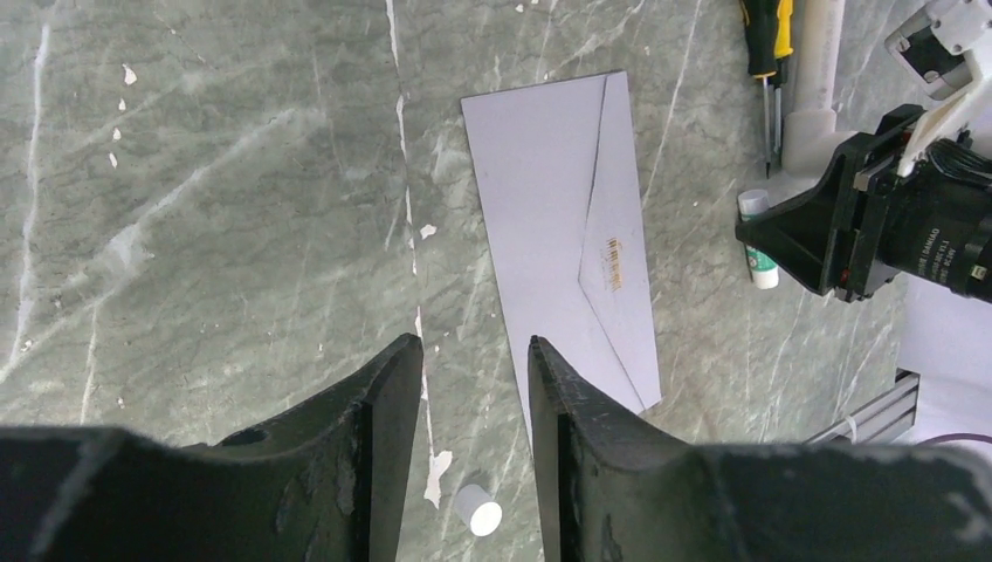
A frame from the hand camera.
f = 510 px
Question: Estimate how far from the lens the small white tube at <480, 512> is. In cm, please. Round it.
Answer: ~27 cm

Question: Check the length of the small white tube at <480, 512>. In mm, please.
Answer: ~28 mm

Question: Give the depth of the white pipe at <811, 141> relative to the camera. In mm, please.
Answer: ~366 mm

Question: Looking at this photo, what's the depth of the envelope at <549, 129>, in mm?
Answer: ~274 mm

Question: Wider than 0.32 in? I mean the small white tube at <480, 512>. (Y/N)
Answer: Y

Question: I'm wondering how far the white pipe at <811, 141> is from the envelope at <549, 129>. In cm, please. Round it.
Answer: ~22 cm

